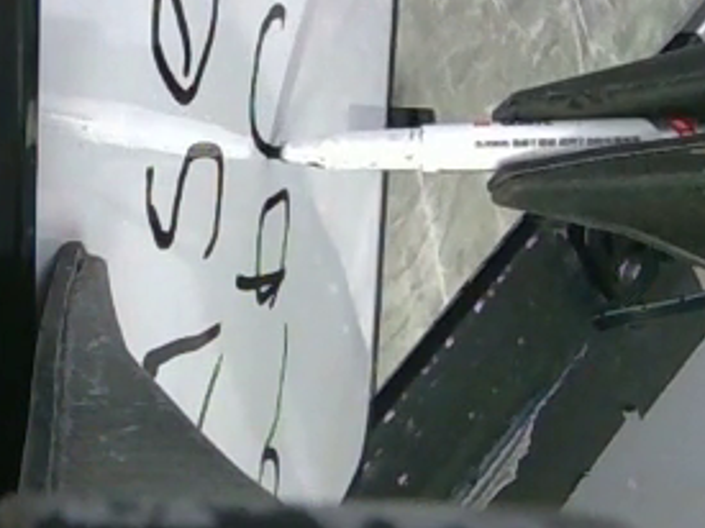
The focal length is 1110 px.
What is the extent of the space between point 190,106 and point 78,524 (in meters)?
0.162

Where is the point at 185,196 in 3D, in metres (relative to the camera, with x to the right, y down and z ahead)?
(-0.029, -0.012, 0.194)

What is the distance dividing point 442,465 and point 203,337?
0.301m

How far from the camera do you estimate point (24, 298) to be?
0.116m

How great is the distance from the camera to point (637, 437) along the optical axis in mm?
579

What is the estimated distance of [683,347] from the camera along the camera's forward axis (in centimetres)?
58.9

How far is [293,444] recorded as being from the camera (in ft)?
0.959

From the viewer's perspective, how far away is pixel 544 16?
19.28 inches

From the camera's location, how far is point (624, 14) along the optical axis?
20.59 inches

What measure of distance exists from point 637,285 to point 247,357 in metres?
0.335

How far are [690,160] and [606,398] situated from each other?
13.85 inches

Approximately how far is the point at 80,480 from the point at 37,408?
0.017 metres

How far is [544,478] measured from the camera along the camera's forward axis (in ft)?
1.772

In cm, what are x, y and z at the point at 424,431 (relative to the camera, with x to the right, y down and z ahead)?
(2.6, 6.9, 48.8)

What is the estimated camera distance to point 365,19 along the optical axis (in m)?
0.315

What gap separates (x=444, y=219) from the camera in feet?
1.558

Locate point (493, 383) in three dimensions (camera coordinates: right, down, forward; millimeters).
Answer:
(56, 50, 508)
